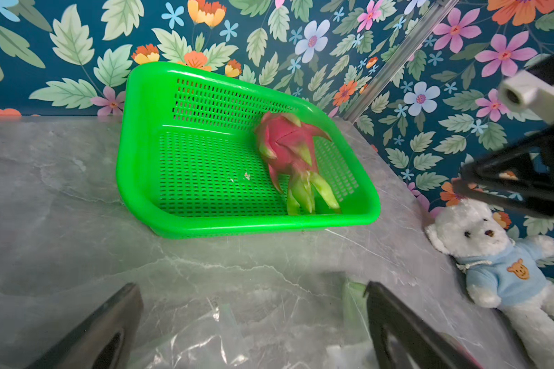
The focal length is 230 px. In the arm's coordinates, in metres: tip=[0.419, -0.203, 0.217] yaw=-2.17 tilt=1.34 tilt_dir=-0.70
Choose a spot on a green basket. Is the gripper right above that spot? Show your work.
Green basket: pixel (196, 188)
Where the gripper would land: below the image
Error right in the image ≈ -0.023 m
Error up in the image ≈ 0.204 m
Image right, in the arm's axes = (cos(yaw), sin(yaw)) = (cos(-2.17), sin(-2.17)) = (-0.564, -0.826)
Image up, in the arm's axes = (-sin(yaw), cos(yaw)) = (0.826, -0.564)
Move = error right · image right + error up · image up = -0.023 · (-0.564, -0.826) + 0.204 · (0.826, -0.564) = (0.181, -0.096) m
Target = tip + move = (0.419, -0.203) + (0.181, -0.096) = (0.600, -0.299) m
Distance to move = √(0.181² + (-0.096)²) = 0.205 m
Lined up (within 0.02 m)? 0.205 ≥ 0.02, so no
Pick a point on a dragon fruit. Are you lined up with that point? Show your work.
Dragon fruit: pixel (285, 146)
Where the gripper would land: below the image
Error right in the image ≈ 0.096 m
Error up in the image ≈ 0.268 m
Image right, in the arm's axes = (cos(yaw), sin(yaw)) = (cos(-2.17), sin(-2.17)) = (-0.564, -0.826)
Image up, in the arm's axes = (-sin(yaw), cos(yaw)) = (0.826, -0.564)
Move = error right · image right + error up · image up = 0.096 · (-0.564, -0.826) + 0.268 · (0.826, -0.564) = (0.167, -0.230) m
Target = tip + move = (0.419, -0.203) + (0.167, -0.230) = (0.586, -0.433) m
Distance to move = √(0.167² + (-0.230)²) = 0.284 m
Lined up (within 0.02 m)? 0.284 ≥ 0.02, so no
